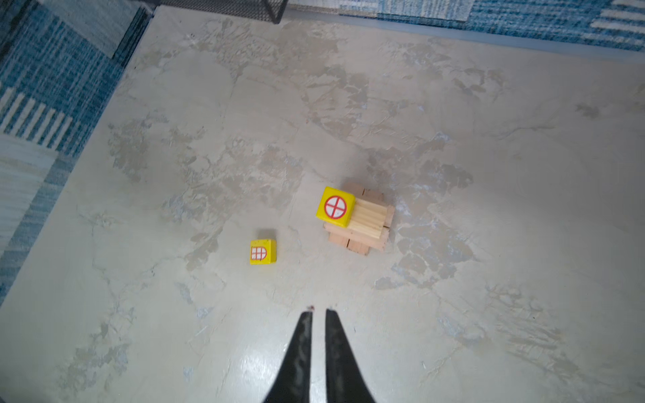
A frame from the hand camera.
Input: From the jaws, how far left or right is the red crossed circle at (334,205), in centimetres?
Output: 1.7 cm right
Input: Looking at this photo, what's the depth of the red crossed circle at (334,205), in centimetres?
Output: 20.9 cm
